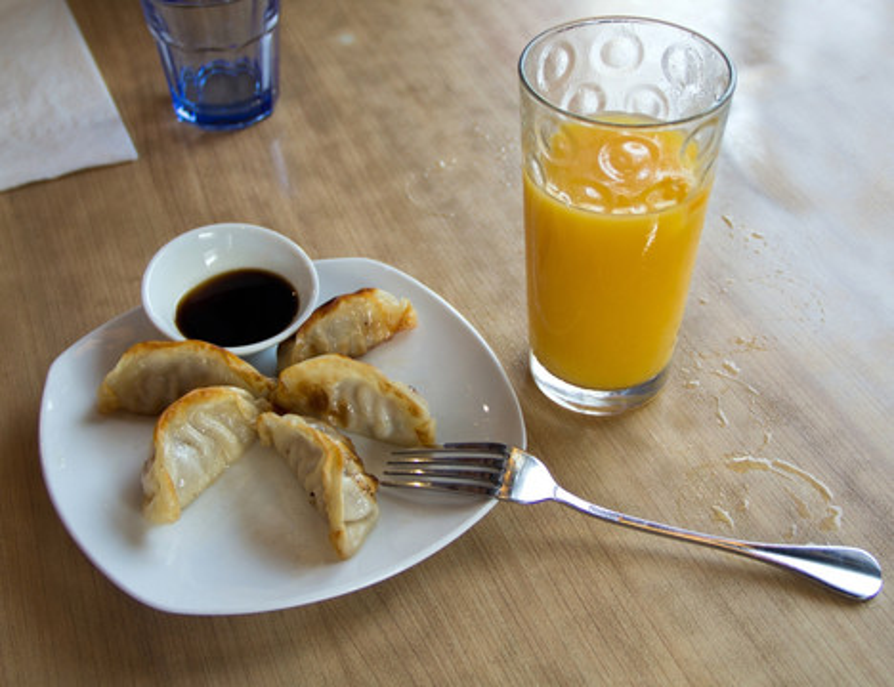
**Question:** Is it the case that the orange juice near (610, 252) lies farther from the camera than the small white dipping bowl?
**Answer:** no

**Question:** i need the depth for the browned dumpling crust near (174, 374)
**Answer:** The depth is 52.6 cm.

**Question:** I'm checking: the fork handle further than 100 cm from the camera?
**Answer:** no

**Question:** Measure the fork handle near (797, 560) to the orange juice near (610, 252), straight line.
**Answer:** Around 12.7 cm.

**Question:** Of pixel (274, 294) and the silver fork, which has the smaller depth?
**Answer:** The silver fork.

